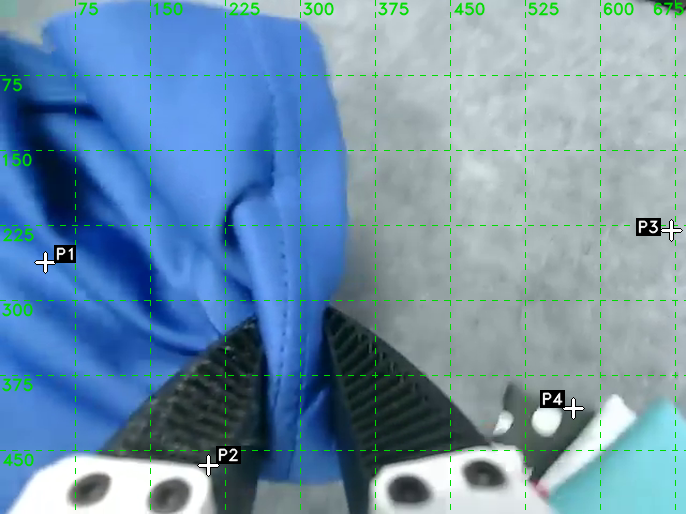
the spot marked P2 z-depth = 8cm
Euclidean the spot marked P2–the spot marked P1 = 10cm
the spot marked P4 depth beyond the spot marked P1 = 4cm
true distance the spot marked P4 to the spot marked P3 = 9cm
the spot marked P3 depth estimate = 21cm
